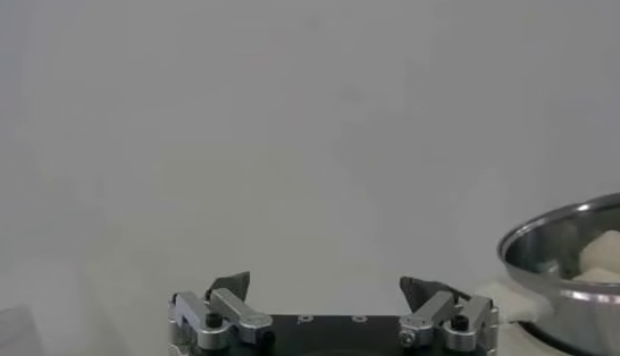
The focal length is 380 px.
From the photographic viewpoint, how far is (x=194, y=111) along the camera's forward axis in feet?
2.310

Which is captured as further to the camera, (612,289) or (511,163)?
(511,163)

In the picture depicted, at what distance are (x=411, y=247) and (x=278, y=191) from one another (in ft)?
0.869

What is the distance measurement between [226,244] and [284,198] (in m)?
0.140

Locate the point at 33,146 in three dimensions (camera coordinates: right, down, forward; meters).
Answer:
(-0.537, -0.060, 0.717)

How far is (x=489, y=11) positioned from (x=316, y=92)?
334 mm

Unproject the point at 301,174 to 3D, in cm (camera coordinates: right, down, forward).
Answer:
(-1.6, -0.6, 69.3)

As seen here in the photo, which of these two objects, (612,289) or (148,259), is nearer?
(612,289)

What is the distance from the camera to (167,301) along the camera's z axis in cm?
70.6

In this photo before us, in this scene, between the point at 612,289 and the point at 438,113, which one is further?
the point at 438,113

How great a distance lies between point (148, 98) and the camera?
70.9cm

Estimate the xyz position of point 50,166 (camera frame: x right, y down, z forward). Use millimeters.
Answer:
(-503, -23, 715)

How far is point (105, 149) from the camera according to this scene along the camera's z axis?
711 mm

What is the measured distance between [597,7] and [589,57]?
0.274 ft

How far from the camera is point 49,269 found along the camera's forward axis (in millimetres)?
715

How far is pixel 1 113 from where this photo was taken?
72.1cm

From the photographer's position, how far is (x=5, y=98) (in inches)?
28.40

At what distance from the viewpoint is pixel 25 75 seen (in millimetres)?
720

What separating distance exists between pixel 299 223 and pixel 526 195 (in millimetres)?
410

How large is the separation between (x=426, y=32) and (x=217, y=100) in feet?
1.301

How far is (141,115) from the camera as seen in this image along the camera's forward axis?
2.326ft
